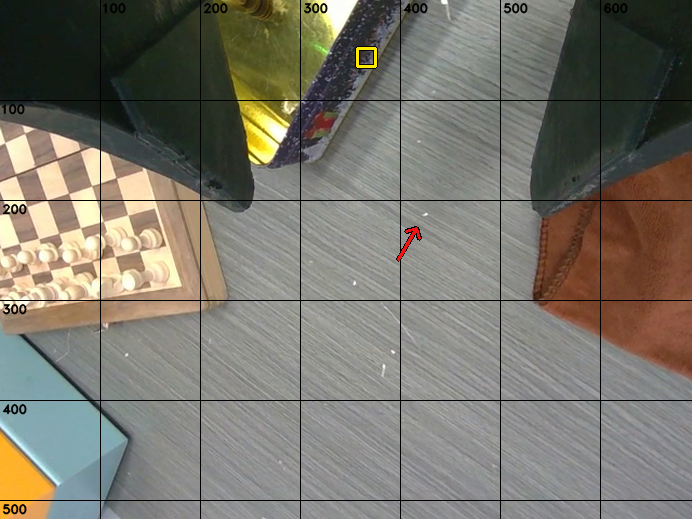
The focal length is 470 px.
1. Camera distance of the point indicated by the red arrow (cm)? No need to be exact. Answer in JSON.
{"answer_cm": 30}
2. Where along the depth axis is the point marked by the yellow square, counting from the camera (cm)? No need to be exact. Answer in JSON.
{"answer_cm": 27}
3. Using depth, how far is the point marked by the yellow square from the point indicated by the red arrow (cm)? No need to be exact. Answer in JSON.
{"answer_cm": 11}
